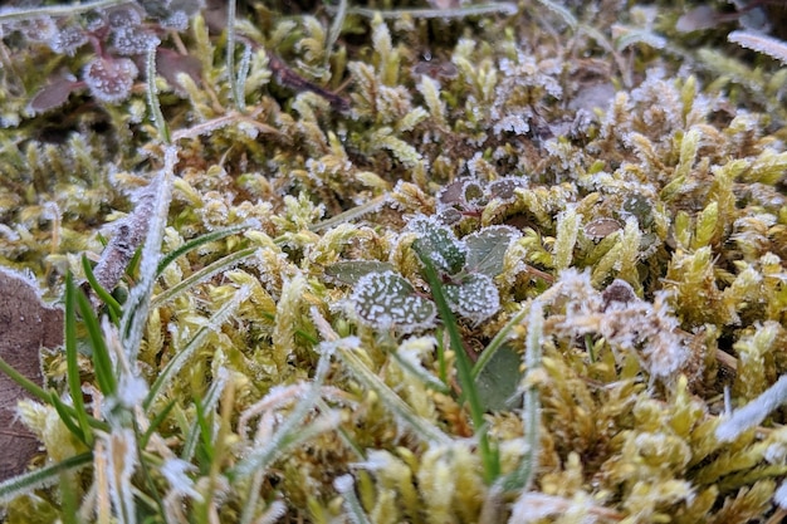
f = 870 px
What's the length of the vector from the frosted plant stem near [148, 264] to the green grass blade near [463, 368]? 3.4 cm
which of the surface at [423, 426] and the surface at [541, 101] does the camera see from farther away the surface at [541, 101]
If I'm looking through this camera, how far away is the green grass blade near [463, 368]? 8.1 cm
Does the frosted plant stem near [148, 264] sit beyond the 6 cm mark from the camera? Answer yes or no. yes
The surface at [498, 356] — depth? 9.0 cm
